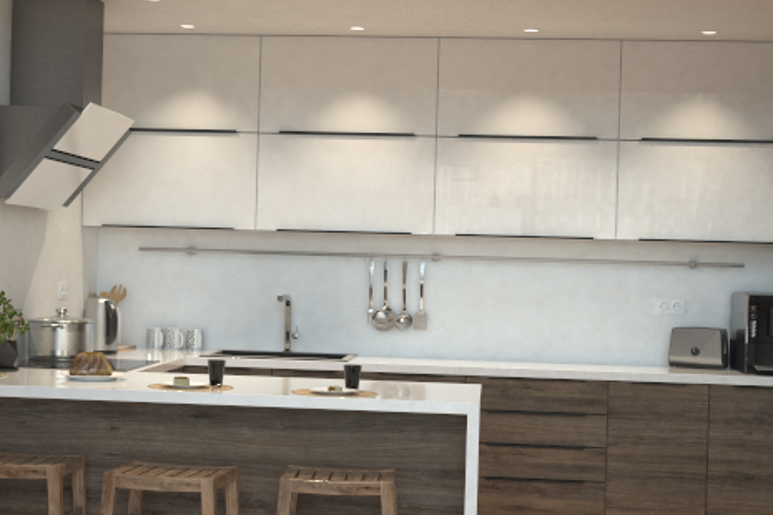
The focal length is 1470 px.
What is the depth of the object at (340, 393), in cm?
516.8
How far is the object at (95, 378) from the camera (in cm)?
546.5
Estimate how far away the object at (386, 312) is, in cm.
734.3
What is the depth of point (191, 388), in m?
5.250
